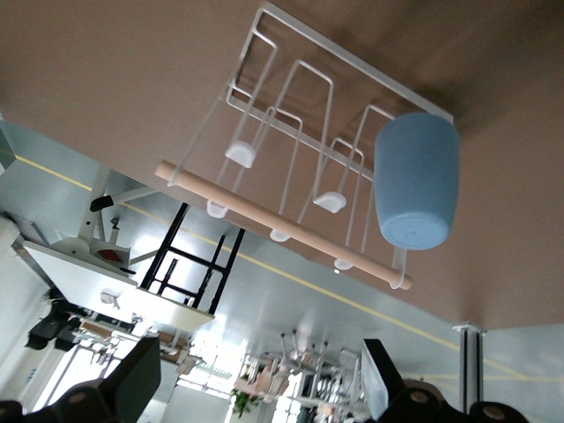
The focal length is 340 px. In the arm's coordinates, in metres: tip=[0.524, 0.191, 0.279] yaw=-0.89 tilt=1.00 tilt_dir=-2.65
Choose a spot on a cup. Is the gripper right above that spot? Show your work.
Cup: pixel (418, 181)
Where the gripper would land: (359, 15)
Offset right in the picture ≈ 0.077 m
Offset up in the picture ≈ -0.047 m
Picture right, in the arm's axes = (cos(yaw), sin(yaw)) = (cos(-0.89), sin(-0.89)) = (0.629, -0.777)
Picture up, in the arm's axes = (-sin(yaw), cos(yaw)) = (0.777, 0.629)
Move = offset right × picture right + offset up × picture up = 0.077 × (0.629, -0.777) + (-0.047) × (0.777, 0.629) = (0.012, -0.089) m
New position = tip + move = (0.524, 0.191) + (0.012, -0.089) = (0.536, 0.102) m
Distance to move = √(0.012² + (-0.089)²) = 0.090 m
Lined up (within 0.02 m)? 0.090 ≥ 0.02, so no
